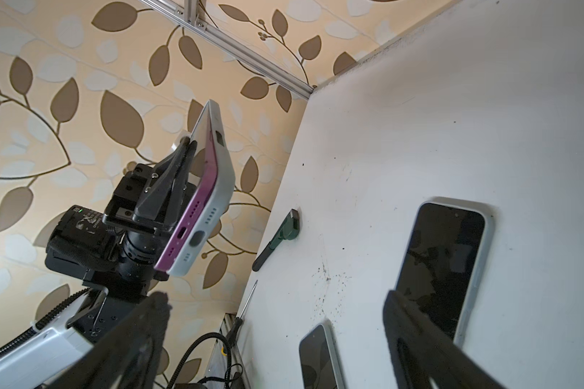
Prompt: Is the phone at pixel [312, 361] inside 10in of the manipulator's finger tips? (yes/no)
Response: no

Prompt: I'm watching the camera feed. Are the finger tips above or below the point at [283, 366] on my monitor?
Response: above

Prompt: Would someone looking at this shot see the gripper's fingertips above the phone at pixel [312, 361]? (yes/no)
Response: yes

